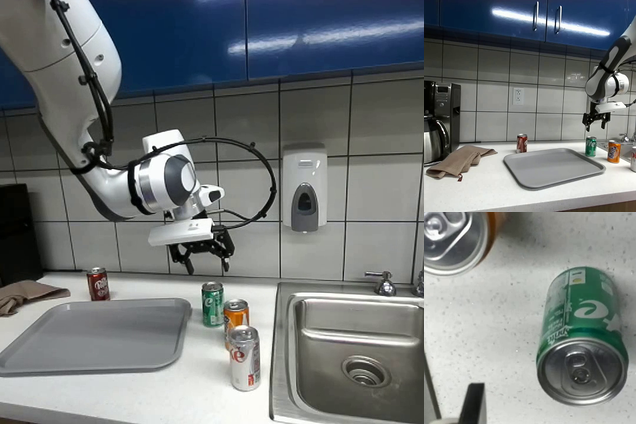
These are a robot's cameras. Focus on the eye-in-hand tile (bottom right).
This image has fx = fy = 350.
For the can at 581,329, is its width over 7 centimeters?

No

